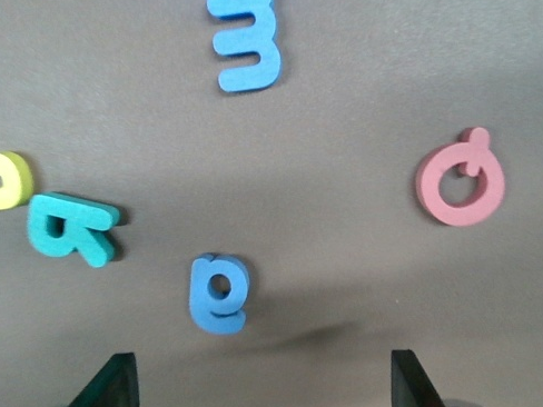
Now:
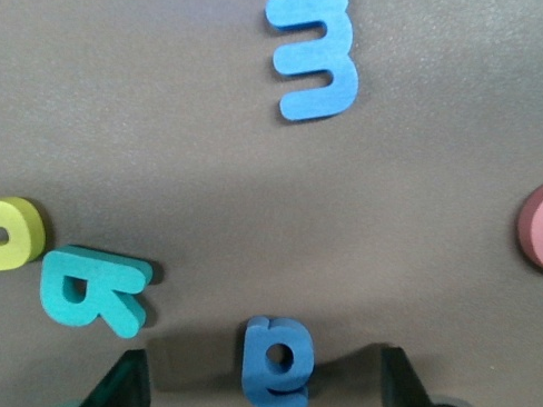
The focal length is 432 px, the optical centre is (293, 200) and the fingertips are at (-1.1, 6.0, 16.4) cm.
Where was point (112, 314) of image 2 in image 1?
[85, 247]
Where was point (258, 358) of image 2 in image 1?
[203, 286]
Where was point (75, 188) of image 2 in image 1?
[57, 145]
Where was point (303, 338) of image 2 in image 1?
[238, 271]
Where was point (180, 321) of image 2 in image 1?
[141, 255]
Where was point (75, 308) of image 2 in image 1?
[55, 242]
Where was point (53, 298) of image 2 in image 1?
[38, 233]
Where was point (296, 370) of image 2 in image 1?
[233, 297]
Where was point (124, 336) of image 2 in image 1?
[94, 266]
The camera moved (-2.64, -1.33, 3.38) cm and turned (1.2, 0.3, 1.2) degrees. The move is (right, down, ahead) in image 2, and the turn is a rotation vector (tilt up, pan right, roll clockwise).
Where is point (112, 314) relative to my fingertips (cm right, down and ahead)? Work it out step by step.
Same point in image 1: (85, 247)
Lens distortion: small
Corrected for the turn = (85, 247) rotated by (-1.2, -0.3, -1.2) degrees = (83, 261)
Parallax in y = 261 - 314 = -53 px
Pixels from centre = 261 - 200 = 61 px
Depth = (focal length × move down - pixels from centre × move ahead) / parallax = (432 × (-1.33) - 61 × 3.38) / (-53) = (-574.56 - 206.18) / (-53) = -780.74 / (-53) = 14.7 cm
Right of the camera = (x - centre x) × depth / focal length = (112 - 293) × 14.7 / 432 = -6.2 cm
Down from the camera = (y - centre y) × depth / focal length = (314 - 200) × 14.7 / 432 = 3.9 cm
From the fingertips = (right, down, depth) - fingertips = (-6.2, 3.9, 14.7) - (-1.1, 6.0, 16.4) = (-5.1, -2.1, -1.7) cm
Would the fingertips close on that exact spot? no
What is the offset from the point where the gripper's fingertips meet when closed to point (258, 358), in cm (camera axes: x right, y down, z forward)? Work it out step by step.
Same point in image 1: (203, 286)
Lens distortion: small
Corrected for the turn = (203, 286) rotated by (-1.2, -0.3, -1.2) degrees = (202, 297)
Parallax in y = 297 - 358 = -61 px
Pixels from centre = 297 - 200 = 97 px
Depth = (focal length × move down - pixels from centre × move ahead) / parallax = (432 × (-1.33) - 97 × 3.38) / (-61) = (-574.56 - 327.86) / (-61) = -902.42 / (-61) = 14.8 cm
Right of the camera = (x - centre x) × depth / focal length = (258 - 293) × 14.8 / 432 = -1.2 cm
Down from the camera = (y - centre y) × depth / focal length = (358 - 200) × 14.8 / 432 = 5.4 cm
From the fingertips = (right, down, depth) - fingertips = (-1.2, 5.4, 14.8) - (-1.1, 6.0, 16.4) = (-0.1, -0.6, -1.6) cm
Would the fingertips close on that exact spot? yes
